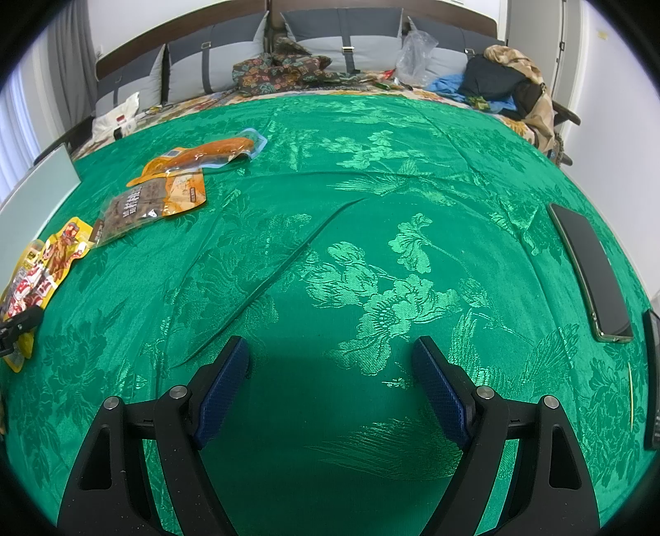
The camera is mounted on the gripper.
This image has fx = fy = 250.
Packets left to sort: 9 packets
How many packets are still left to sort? There are 9 packets left to sort.
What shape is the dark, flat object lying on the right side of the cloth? A rectangle with rounded corners
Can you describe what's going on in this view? A two-fingered black gripper is held open over a shiny green cloth with a floral pattern. Some colourful packets lie on the left and a dark phone-like object lies on the right. Grey cushions and piles of clothes or fabric are at the far end.
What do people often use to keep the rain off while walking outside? An umbrella
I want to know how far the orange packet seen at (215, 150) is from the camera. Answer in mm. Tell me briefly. It's roughly 225 mm from the lens.
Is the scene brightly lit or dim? Brightly lit
